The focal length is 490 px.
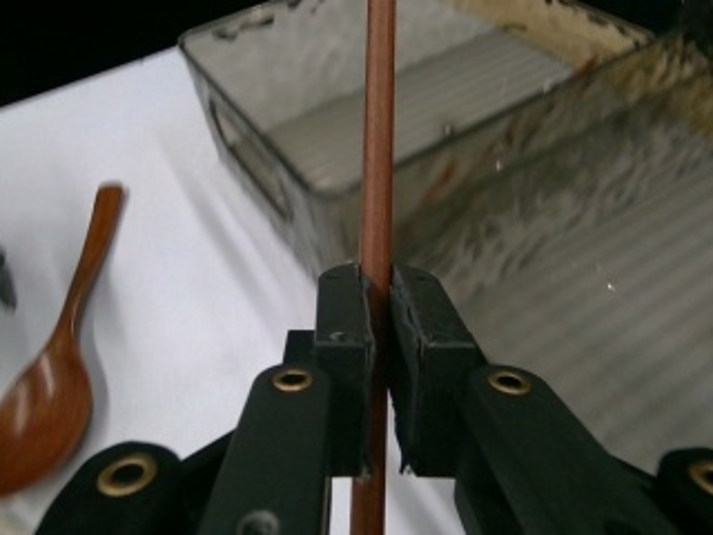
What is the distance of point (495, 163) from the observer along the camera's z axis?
0.209 meters

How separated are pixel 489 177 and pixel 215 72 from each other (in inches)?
7.19

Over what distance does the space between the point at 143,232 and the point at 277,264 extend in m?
0.086

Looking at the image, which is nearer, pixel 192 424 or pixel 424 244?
pixel 424 244

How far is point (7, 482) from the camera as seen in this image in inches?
6.88

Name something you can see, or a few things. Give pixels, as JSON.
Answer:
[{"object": "brown chopstick", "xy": [377, 134]}]

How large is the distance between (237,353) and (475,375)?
16.9cm

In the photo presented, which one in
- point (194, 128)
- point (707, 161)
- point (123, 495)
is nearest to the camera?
point (123, 495)

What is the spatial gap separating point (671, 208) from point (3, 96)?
1.721ft

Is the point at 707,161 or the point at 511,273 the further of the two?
the point at 707,161

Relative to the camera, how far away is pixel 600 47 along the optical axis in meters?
0.333

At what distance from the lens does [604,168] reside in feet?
0.717

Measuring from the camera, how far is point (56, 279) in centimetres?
25.5

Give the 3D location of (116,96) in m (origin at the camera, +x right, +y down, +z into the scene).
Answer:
(-0.187, -0.133, 0.364)

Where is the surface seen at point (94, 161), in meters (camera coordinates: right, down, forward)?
(-0.178, -0.072, 0.316)

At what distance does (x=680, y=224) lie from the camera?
25.2 cm

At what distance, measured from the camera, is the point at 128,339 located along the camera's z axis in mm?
230

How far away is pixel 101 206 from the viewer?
0.279 meters
